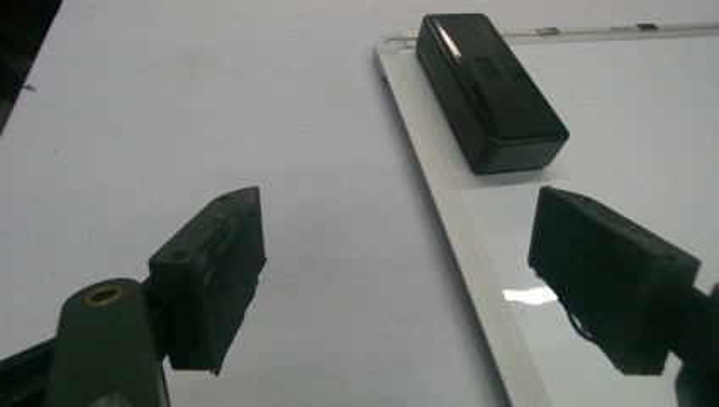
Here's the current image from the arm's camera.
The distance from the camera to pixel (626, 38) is 31.7 centimetres.
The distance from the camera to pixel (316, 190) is 20.8 centimetres.
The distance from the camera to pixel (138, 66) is 25.4 centimetres.
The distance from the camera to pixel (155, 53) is 26.5 centimetres.
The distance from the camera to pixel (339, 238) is 19.2 centimetres.
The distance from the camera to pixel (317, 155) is 22.3 centimetres.
